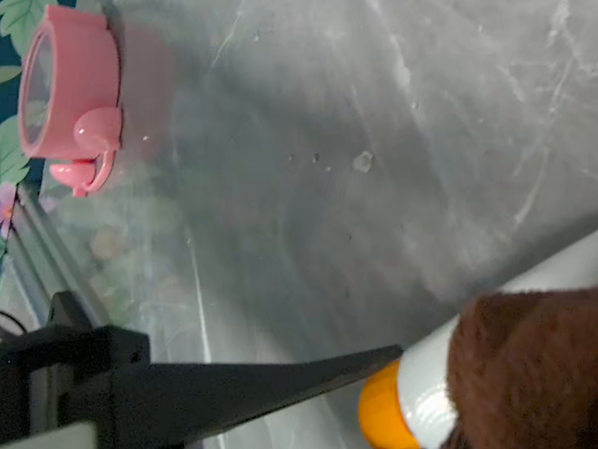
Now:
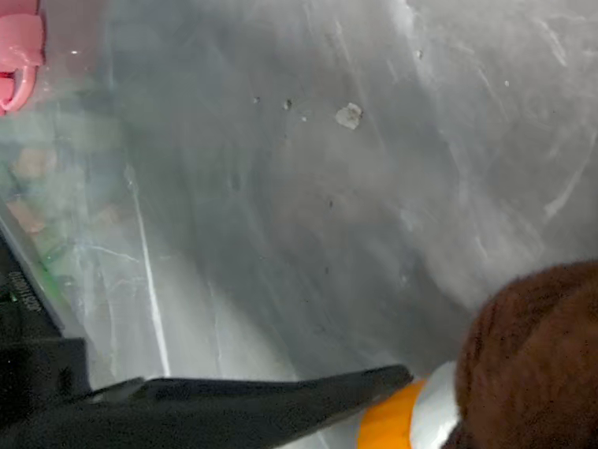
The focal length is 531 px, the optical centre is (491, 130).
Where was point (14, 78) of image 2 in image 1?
[96, 163]
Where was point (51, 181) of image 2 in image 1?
[122, 248]
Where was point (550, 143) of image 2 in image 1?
[514, 163]
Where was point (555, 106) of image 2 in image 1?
[516, 133]
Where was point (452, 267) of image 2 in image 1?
[445, 278]
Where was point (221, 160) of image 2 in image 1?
[263, 211]
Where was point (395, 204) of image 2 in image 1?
[400, 230]
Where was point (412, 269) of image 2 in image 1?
[413, 285]
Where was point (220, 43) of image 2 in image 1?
[262, 114]
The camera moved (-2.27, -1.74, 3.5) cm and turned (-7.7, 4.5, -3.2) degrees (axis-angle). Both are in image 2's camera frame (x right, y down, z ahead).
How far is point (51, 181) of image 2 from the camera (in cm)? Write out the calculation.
Same point in image 1: (122, 248)
Lens distortion: small, but non-square pixels can throw off triangulation
Estimated depth ≈ 34.6 cm
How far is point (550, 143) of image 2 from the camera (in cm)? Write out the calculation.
Same point in image 1: (514, 163)
Lens distortion: small
Corrected for the turn = (514, 163) rotated by (7.7, -4.5, 3.2) degrees = (472, 92)
Parallax in x = 472 - 550 = -78 px
Pixels from centre = 472 - 491 = -19 px
Depth = (focal length * move right - pixels from centre * move ahead) / parallax = (531 * (-2.27) - (-19) * 3.5) / (-78) = (-1205.37 - (-66.5)) / (-78) = -1138.87 / (-78) = 14.6 cm
